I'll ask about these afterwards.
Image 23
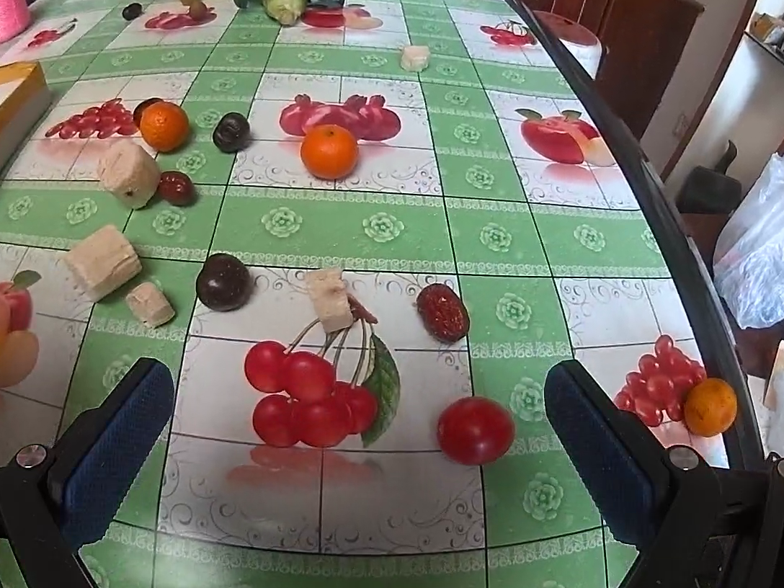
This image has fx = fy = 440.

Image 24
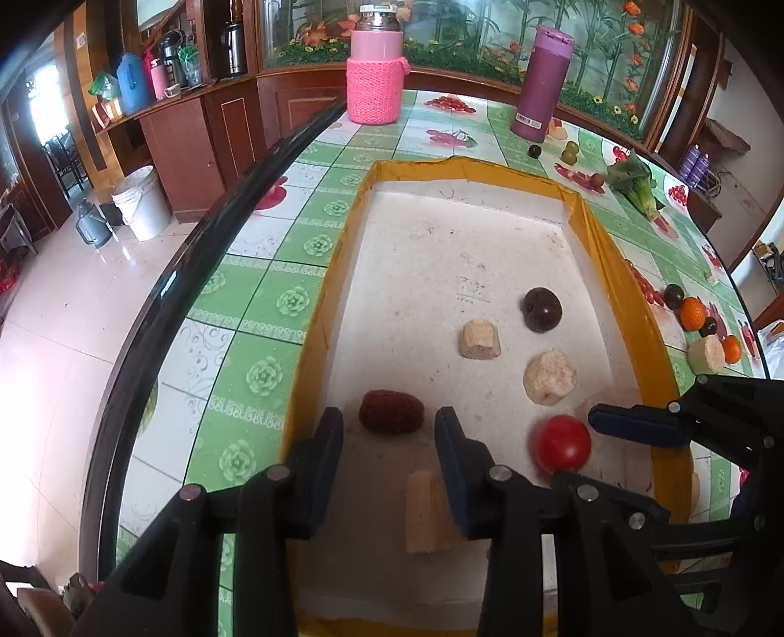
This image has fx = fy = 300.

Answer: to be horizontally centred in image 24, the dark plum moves left.
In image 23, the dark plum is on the left.
